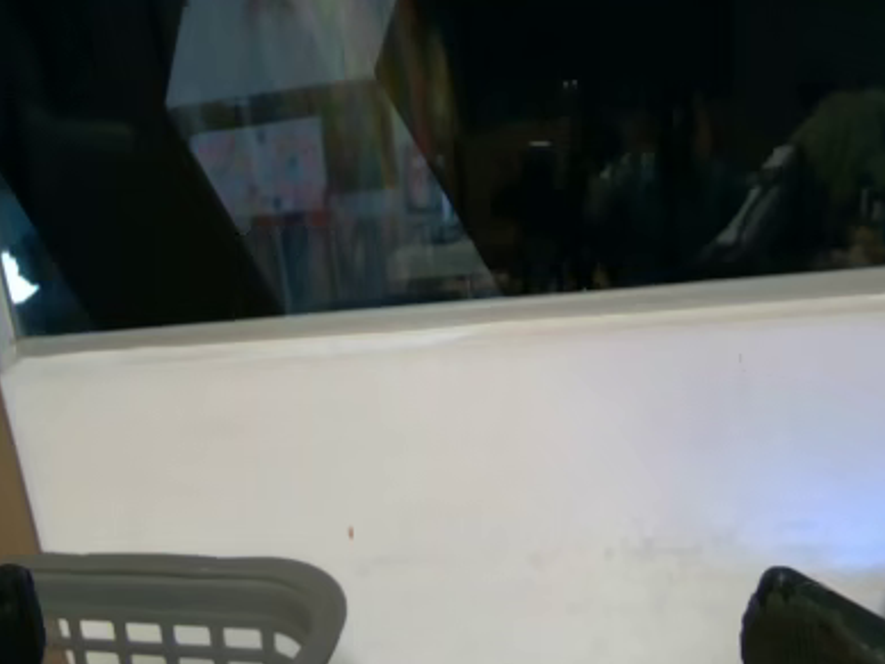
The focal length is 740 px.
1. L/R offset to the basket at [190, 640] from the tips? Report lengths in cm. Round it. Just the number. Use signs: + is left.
12
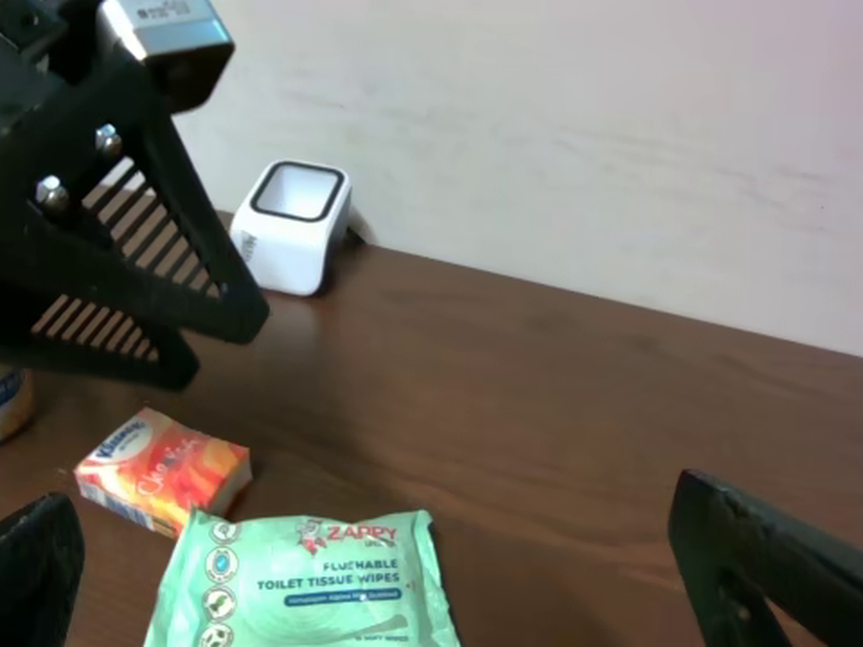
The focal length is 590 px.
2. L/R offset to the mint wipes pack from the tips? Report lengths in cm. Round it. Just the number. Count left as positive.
3
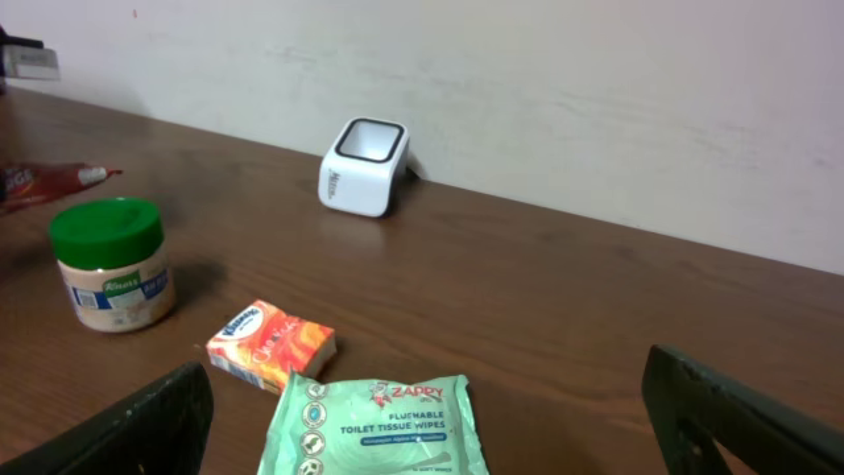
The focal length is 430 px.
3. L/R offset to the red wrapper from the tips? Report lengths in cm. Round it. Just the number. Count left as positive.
30
